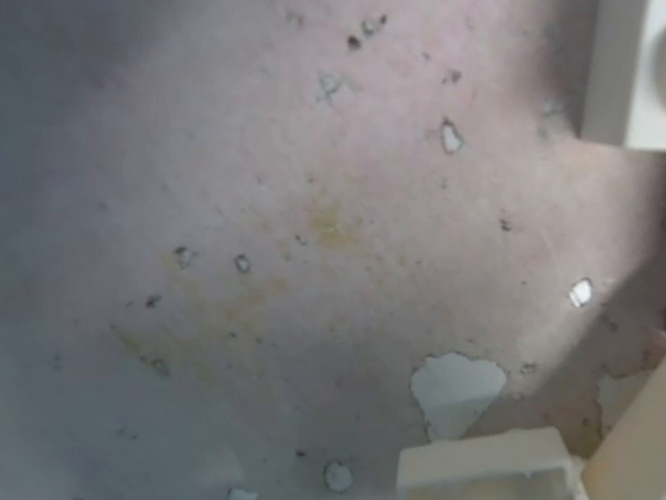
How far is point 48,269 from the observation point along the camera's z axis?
9.5 centimetres

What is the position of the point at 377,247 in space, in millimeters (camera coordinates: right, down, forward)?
(8, 0, 80)

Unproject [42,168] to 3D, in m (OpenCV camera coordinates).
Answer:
(-0.047, -0.013, 0.090)

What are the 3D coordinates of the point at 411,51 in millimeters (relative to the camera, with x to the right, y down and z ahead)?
(13, -28, 70)

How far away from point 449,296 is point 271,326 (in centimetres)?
3.4

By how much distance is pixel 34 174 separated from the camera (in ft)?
0.297

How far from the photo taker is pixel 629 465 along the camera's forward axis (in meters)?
0.068

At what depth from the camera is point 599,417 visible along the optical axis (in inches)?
3.07

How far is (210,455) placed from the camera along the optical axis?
0.100 meters

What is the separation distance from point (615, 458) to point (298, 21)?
0.292 ft

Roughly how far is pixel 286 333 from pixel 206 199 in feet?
0.086

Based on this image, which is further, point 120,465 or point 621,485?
point 120,465

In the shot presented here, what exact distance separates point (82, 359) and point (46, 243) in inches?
0.86

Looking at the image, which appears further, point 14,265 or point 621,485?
point 14,265

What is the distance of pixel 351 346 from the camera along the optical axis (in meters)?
0.086

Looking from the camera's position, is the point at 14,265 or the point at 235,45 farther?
the point at 14,265

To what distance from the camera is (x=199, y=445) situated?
100mm

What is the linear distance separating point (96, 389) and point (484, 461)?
0.078 metres

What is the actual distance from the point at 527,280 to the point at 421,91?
1.38 inches

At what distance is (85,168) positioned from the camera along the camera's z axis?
0.088 meters

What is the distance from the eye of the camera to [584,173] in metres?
0.067
